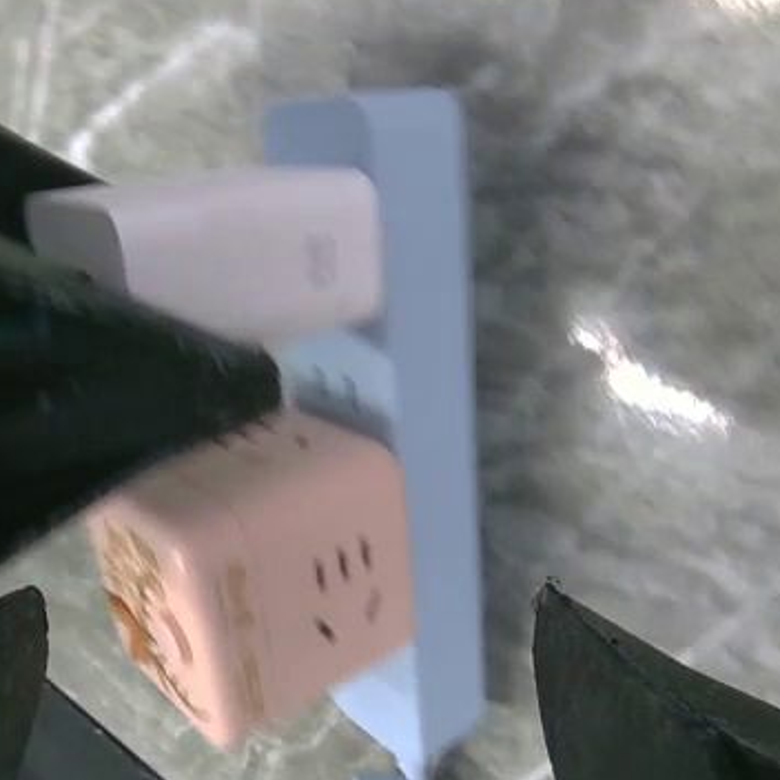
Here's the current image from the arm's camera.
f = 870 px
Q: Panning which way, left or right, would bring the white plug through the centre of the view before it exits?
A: Left.
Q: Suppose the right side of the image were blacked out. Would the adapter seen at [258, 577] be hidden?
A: No.
